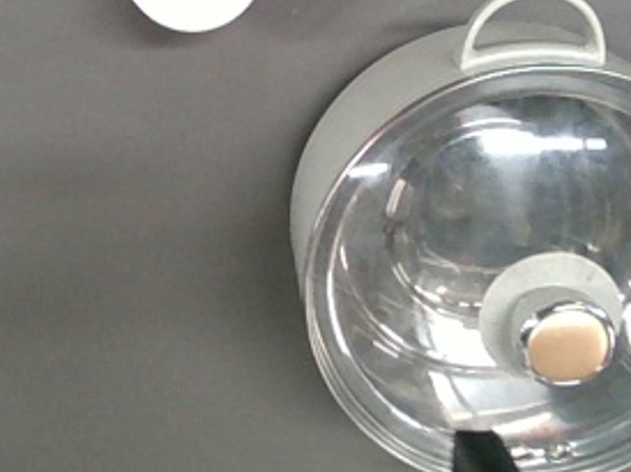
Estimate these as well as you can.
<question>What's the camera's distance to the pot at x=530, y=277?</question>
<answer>It's about 43.7cm away.</answer>
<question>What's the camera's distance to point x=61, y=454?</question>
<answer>It's about 65.7cm away.</answer>
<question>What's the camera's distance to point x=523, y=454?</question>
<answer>It's about 50.4cm away.</answer>
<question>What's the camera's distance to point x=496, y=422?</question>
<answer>It's about 50.6cm away.</answer>
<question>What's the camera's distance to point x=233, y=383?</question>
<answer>It's about 64.2cm away.</answer>
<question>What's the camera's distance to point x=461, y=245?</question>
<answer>It's about 57.2cm away.</answer>
